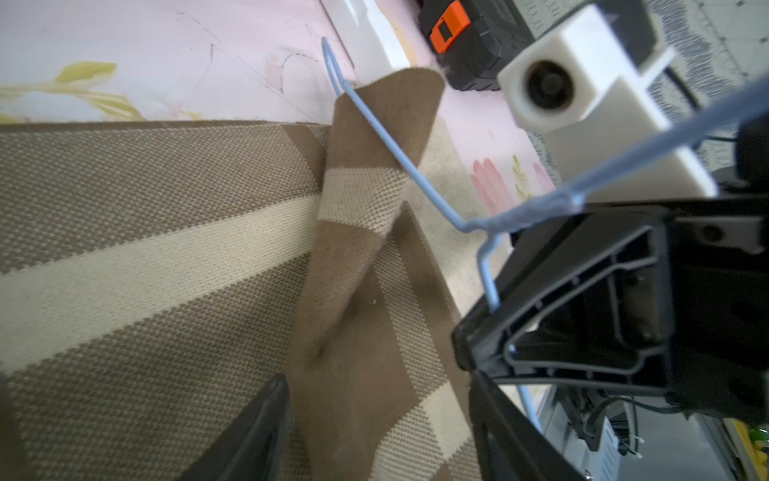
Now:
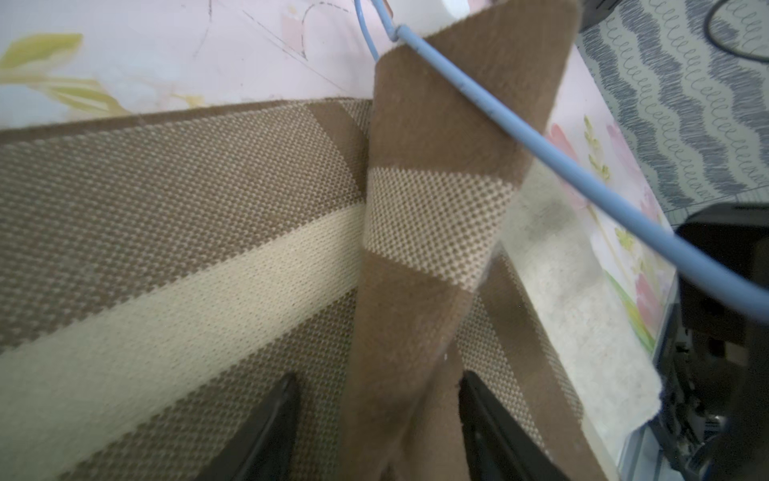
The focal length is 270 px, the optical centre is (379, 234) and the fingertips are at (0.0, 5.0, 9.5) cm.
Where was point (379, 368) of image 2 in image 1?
[321, 281]
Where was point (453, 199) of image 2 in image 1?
[373, 182]
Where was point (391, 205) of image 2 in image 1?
[338, 190]
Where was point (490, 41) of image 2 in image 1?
[395, 92]
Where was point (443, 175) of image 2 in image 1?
[369, 169]
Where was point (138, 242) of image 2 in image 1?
[160, 201]
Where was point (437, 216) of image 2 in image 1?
[363, 193]
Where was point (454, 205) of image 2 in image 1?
[373, 185]
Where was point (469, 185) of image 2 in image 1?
[382, 173]
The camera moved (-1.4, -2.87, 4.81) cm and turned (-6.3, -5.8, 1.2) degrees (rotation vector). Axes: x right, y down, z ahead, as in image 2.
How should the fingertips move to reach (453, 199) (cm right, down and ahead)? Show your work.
In image 1: (373, 182)
Lens distortion: small
Corrected for the turn = (373, 182) rotated by (6.3, 5.8, -1.2) degrees = (399, 150)
Shift in x = 399 - 453 = -54 px
Pixels from centre = 399 - 379 = 20 px
Depth = (focal length · move right - pixels from centre · move ahead) / shift = (270 · (-1.4) - 20 · 4.81) / (-54) = (-378 - 96.2) / (-54) = -474.2 / (-54) = 8.8 cm
Right of the camera = (x - centre x) · depth / focal length = (453 - 379) · 8.8 / 270 = 2.4 cm
Down from the camera = (y - centre y) · depth / focal length = (199 - 234) · 8.8 / 270 = -1.1 cm
Offset = (right, down, depth) - fingertips = (2.4, -1.1, 8.8) - (0.0, 5.0, 9.5) = (2.4, -6.1, -0.7) cm
Between the fingers? no
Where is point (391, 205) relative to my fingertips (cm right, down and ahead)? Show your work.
In image 1: (338, 190)
Lens distortion: small, but non-square pixels can throw off triangulation
Estimated depth ≈ 10.1 cm
Right of the camera = (x - centre x) · depth / focal length = (391 - 379) · 10.1 / 270 = 0.4 cm
Down from the camera = (y - centre y) · depth / focal length = (205 - 234) · 10.1 / 270 = -1.1 cm
Offset = (right, down, depth) - fingertips = (0.4, -1.1, 10.1) - (0.0, 5.0, 9.5) = (0.4, -6.1, 0.6) cm
Between the fingers? no
